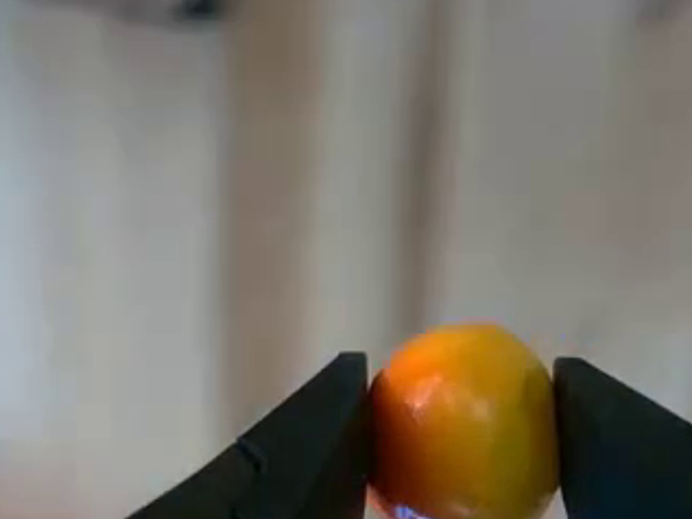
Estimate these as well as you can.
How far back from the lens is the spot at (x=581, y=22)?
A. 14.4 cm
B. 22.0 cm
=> B
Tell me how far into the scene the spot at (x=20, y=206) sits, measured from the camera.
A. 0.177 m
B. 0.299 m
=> B
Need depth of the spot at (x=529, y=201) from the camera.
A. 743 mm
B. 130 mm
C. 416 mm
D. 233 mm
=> D
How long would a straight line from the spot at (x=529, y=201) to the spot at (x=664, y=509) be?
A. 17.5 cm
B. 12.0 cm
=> A
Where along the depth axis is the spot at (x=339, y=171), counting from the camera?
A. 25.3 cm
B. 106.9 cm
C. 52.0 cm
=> A
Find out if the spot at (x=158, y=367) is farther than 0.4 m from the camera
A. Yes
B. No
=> B
